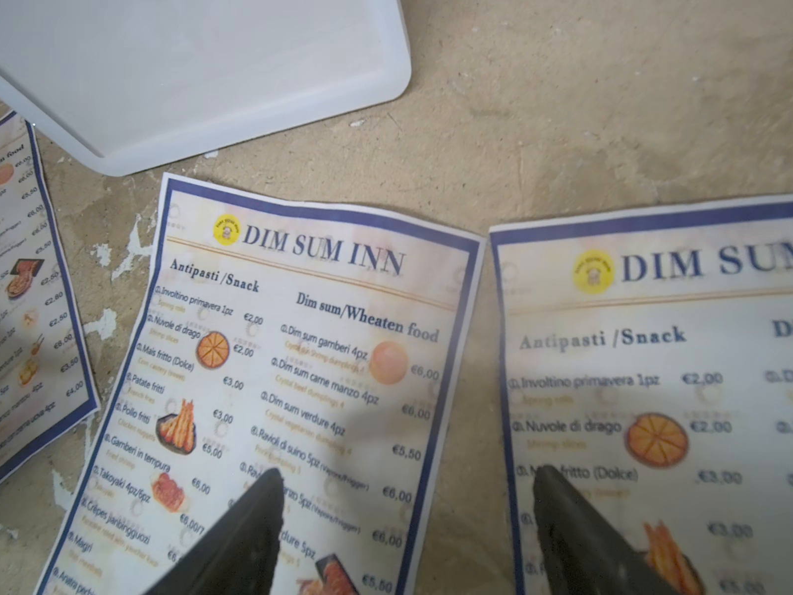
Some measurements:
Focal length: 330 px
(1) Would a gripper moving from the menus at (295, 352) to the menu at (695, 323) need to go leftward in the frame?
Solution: No.
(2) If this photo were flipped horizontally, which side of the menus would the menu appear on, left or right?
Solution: Left.
